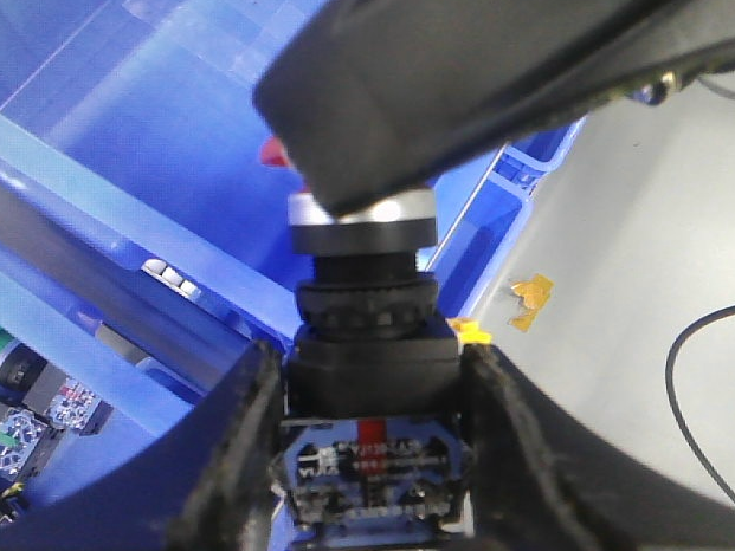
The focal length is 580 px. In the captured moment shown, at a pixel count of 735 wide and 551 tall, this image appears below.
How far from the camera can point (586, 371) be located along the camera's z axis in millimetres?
1165

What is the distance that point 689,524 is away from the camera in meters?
0.06

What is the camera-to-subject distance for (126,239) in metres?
0.24

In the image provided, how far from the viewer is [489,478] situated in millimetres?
101

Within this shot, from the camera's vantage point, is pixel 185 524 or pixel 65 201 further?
pixel 65 201

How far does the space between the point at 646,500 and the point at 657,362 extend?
1.23 meters

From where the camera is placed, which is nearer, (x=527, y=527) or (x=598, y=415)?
(x=527, y=527)

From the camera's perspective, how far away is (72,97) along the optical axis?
1.330 feet

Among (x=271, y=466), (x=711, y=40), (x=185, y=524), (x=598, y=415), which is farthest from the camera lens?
(x=598, y=415)

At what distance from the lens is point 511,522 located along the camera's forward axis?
0.296ft

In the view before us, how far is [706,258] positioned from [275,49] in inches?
43.94

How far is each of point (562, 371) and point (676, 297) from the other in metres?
0.29

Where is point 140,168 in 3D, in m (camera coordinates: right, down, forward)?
(-0.159, -0.075, 0.409)

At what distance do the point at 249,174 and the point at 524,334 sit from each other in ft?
2.94

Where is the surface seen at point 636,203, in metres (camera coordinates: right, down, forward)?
(0.587, -0.157, 1.277)

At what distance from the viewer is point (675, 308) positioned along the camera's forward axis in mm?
1201

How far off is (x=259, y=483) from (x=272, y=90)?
72mm

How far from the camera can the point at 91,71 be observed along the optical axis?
407 mm

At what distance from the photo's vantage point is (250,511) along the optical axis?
0.10 m

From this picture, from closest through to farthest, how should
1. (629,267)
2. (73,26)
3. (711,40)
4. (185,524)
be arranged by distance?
1. (185,524)
2. (711,40)
3. (73,26)
4. (629,267)

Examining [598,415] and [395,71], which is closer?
[395,71]

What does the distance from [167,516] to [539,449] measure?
0.158 ft

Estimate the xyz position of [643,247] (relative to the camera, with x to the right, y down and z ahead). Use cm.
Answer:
(58.5, -6.0, 124.4)
